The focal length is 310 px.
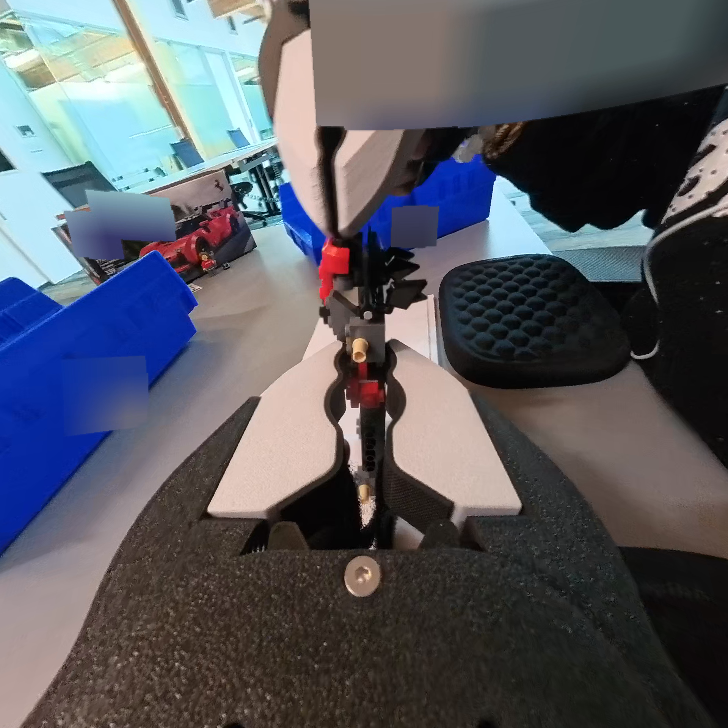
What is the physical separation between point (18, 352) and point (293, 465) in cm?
26.0

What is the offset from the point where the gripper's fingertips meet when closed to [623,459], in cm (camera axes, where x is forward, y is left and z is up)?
(1.8, -13.8, -6.0)

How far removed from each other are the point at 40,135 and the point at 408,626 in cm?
621.2

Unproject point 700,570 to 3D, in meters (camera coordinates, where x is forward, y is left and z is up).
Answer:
(0.112, -0.123, -0.075)

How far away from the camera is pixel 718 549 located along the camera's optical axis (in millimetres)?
127

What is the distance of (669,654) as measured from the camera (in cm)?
9.7

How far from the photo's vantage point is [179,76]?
4.160 meters

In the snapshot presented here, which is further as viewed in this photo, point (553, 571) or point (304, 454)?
point (304, 454)

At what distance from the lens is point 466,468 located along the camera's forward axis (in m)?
0.072

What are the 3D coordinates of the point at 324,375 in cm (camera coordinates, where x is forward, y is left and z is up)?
(10.4, 1.3, -0.4)

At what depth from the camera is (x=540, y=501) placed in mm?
64

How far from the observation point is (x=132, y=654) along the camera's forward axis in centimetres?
4.2

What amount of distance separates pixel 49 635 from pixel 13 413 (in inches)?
5.49

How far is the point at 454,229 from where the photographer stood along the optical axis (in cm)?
45.6

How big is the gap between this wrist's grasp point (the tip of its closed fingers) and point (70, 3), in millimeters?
6417

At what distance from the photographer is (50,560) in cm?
19.2

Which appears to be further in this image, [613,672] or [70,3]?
[70,3]

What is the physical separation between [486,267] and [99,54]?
625.1 cm

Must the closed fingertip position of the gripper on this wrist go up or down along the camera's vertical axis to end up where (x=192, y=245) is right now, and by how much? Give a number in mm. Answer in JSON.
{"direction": "up", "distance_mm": 204}

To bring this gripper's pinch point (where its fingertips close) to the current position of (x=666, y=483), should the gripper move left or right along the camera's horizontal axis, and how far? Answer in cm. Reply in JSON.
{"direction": "right", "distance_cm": 14.9}

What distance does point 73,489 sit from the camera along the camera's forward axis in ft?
0.770

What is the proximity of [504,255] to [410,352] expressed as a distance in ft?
1.050

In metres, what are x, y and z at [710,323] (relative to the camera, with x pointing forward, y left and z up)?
(0.142, -0.161, 0.019)

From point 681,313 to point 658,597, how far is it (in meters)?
0.135

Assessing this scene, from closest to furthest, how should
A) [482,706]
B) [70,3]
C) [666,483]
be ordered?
[482,706] < [666,483] < [70,3]

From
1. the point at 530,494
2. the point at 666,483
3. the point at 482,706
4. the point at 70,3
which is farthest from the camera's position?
the point at 70,3

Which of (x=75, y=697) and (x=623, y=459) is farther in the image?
(x=623, y=459)
